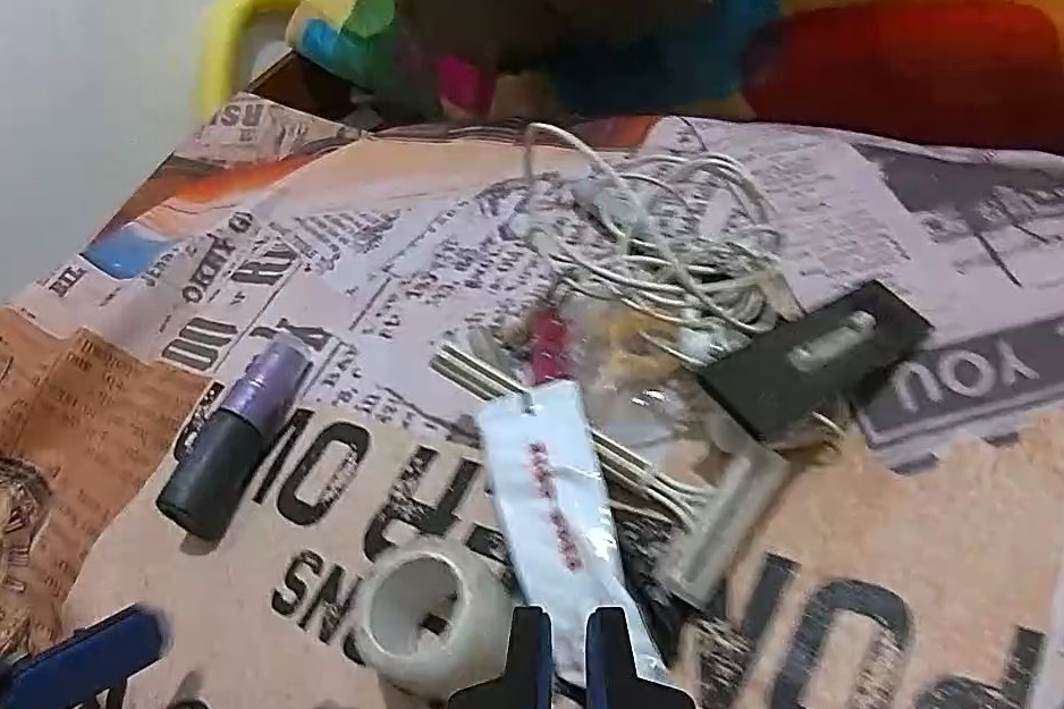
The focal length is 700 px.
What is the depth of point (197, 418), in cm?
28.8
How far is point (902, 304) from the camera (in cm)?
18.0
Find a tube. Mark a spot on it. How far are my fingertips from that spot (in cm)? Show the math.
Where the fingertips would meet: at (559, 651), depth ≈ 12.9 cm
Tube: at (547, 503), depth ≈ 17.5 cm
Forward = object depth - fingertip depth = 17.5 - 12.9 = 4.6 cm
Right of the fingertips ≈ -0.3 cm
Down from the fingertips ≈ -2.5 cm
Distance = √(forward² + right² + down²) = √(4.6² + (-0.3)² + (-2.5)²) = 5.2 cm
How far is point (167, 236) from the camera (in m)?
0.432
